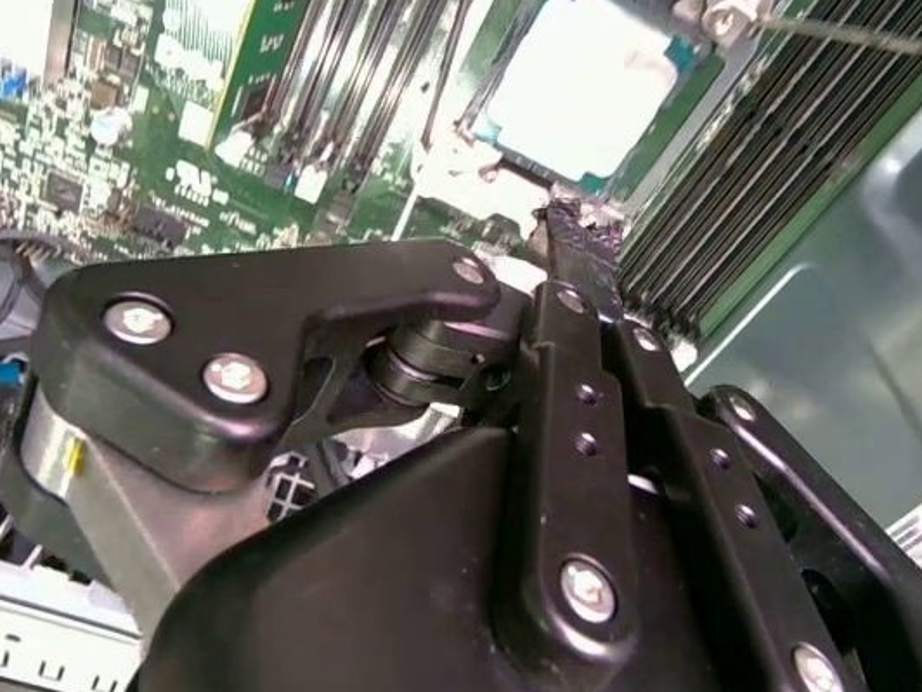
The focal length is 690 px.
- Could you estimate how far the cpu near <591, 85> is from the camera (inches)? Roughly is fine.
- 8 in.
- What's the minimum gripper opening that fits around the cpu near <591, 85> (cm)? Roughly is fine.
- 4 cm.
